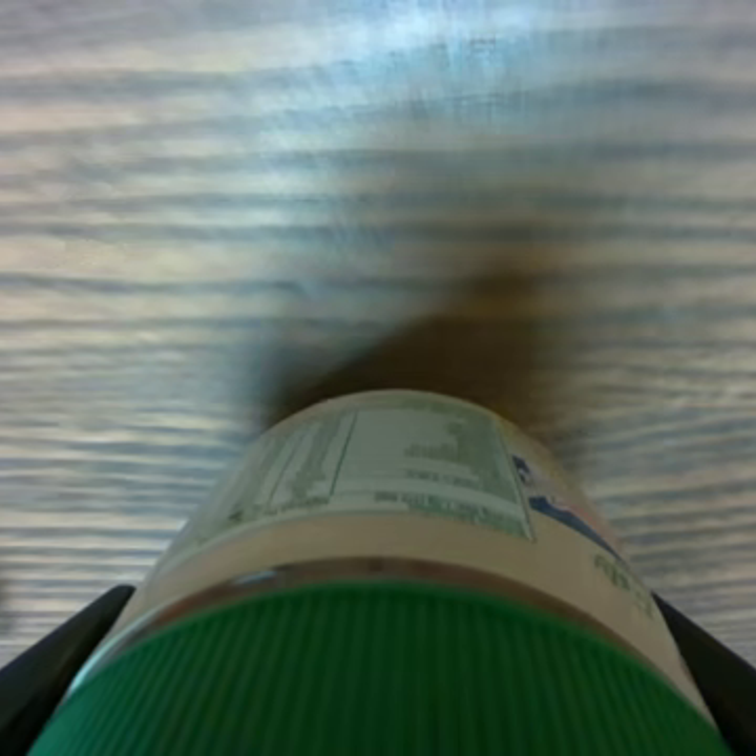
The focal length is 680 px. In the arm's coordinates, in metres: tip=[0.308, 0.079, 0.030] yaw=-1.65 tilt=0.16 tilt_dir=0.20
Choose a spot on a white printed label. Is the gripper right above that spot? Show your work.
White printed label: pixel (391, 500)
Spot straight below the gripper: (398, 495)
Gap right in the picture ≈ 0.002 m
Gap up in the picture ≈ 0.026 m
Picture right, in the arm's axes = (cos(yaw), sin(yaw)) = (cos(-1.65), sin(-1.65)) = (-0.079, -0.997)
Picture up, in the arm's axes = (-sin(yaw), cos(yaw)) = (0.997, -0.079)
Move = gap right · picture right + gap up · picture up = 0.002 · (-0.079, -0.997) + 0.026 · (0.997, -0.079) = (0.026, -0.004) m
Target = tip + move = (0.308, 0.079) + (0.026, -0.004) = (0.334, 0.075) m
Length of the move = √(0.026² + (-0.004)²) = 0.026 m
Lined up (within 0.02 m)? 0.026 ≥ 0.02, so no
